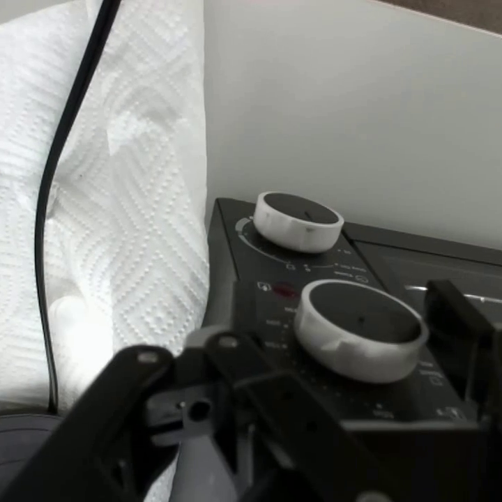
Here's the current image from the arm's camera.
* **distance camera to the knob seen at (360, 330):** 6.1 inches
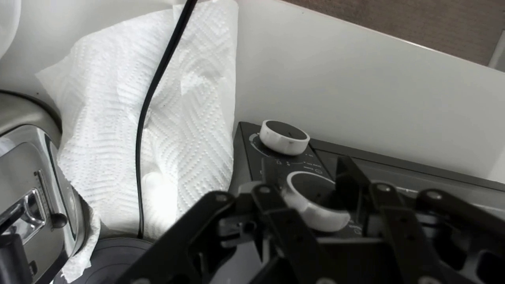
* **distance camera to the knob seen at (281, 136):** 9.0 inches
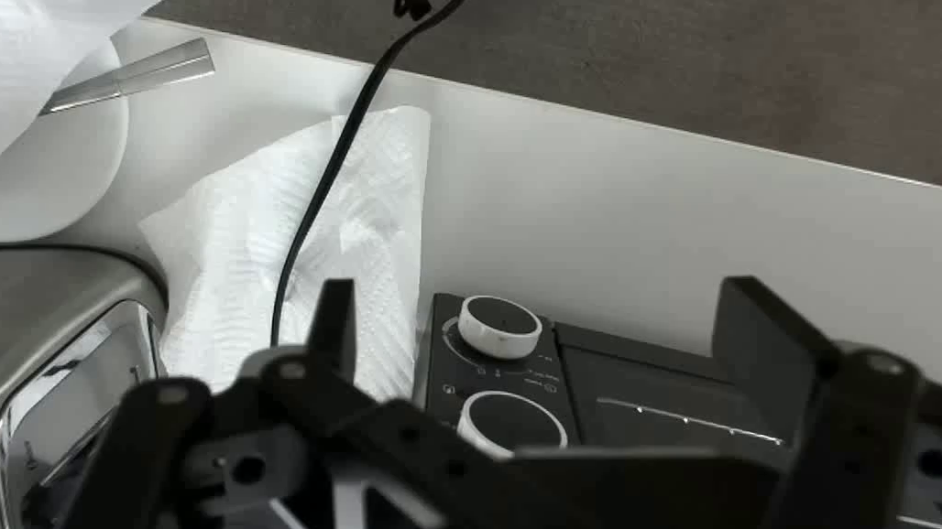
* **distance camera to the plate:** 15.6 inches
